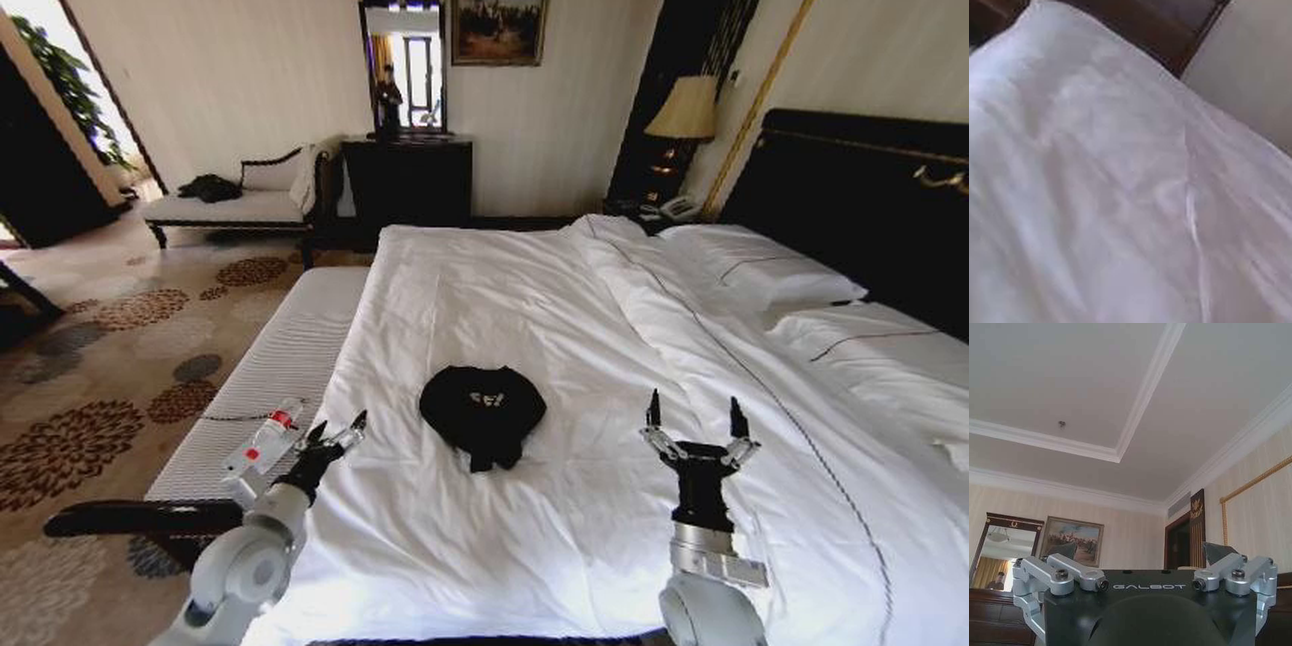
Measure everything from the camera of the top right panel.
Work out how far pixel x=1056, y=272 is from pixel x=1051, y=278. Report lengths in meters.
0.011 m
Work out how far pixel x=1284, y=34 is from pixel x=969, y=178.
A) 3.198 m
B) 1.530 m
A) 3.198 m
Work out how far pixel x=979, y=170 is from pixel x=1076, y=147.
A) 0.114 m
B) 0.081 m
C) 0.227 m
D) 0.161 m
C) 0.227 m
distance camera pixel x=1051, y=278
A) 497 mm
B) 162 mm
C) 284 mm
A) 497 mm
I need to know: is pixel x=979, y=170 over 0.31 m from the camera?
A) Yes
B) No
A) Yes
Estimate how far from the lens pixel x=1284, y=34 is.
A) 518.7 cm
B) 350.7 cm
B) 350.7 cm
